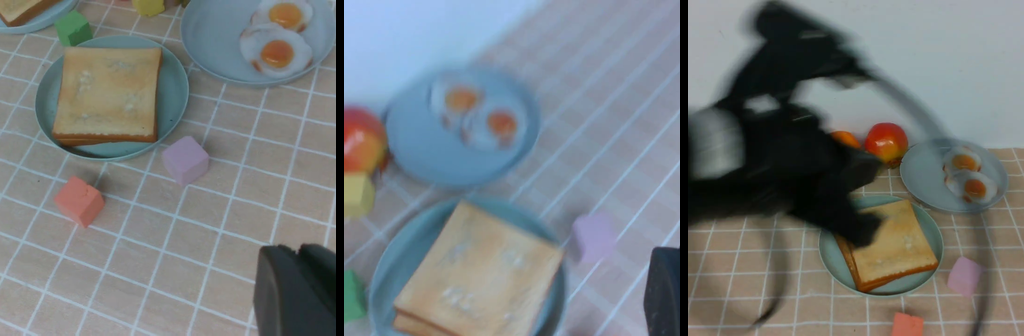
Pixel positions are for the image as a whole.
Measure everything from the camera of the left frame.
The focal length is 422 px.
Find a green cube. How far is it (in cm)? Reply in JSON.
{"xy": [74, 28], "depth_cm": 55.7}
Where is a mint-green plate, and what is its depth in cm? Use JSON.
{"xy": [174, 94], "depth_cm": 51.8}
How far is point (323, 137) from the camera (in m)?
0.47
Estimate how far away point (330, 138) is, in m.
0.47
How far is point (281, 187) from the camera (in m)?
0.45
